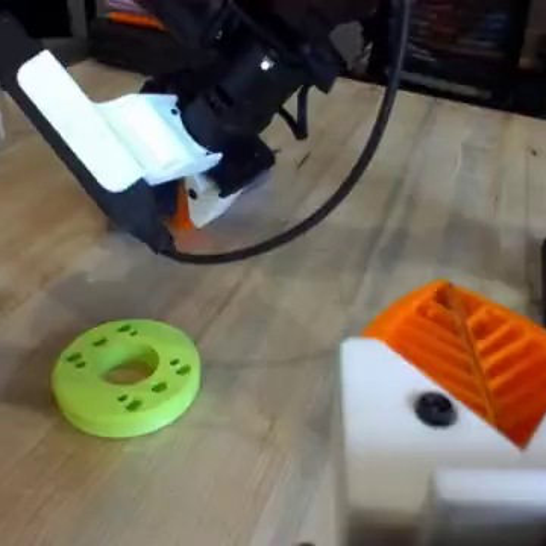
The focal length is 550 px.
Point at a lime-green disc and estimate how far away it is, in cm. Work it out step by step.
Location: (114, 410)
Edges: (52, 379), (199, 379)
Size in pixels = 199 - 52 = 147 px
True size ~ 8.7 cm
Depth = focal length * true size / size in pixels = 550 * 8.7 / 147 = 32.6 cm
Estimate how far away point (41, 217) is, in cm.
50.5
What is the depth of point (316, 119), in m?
0.78
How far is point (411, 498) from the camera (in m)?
0.10
